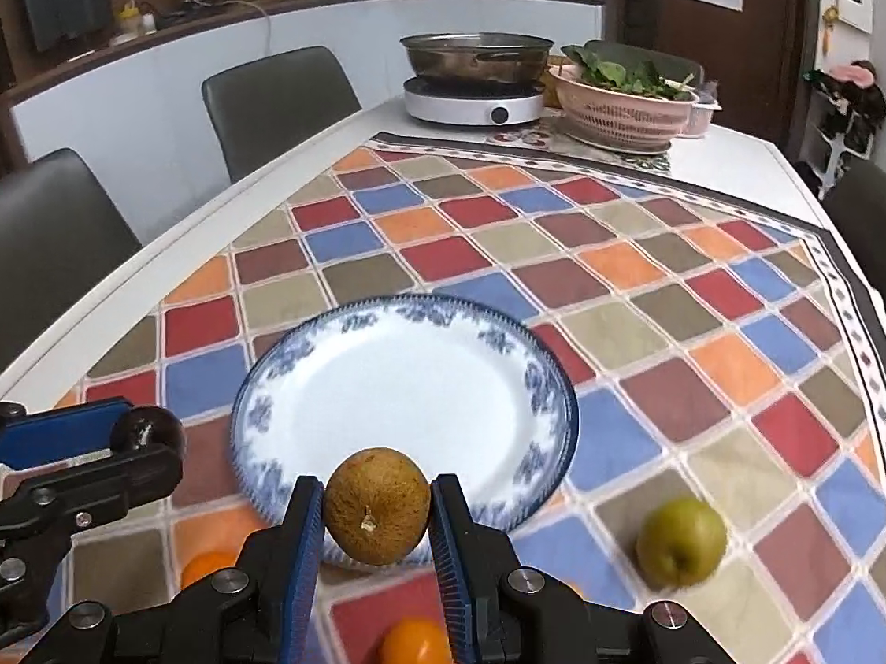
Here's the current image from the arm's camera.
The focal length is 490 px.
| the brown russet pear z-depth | 105 mm |
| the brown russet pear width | 27 mm |
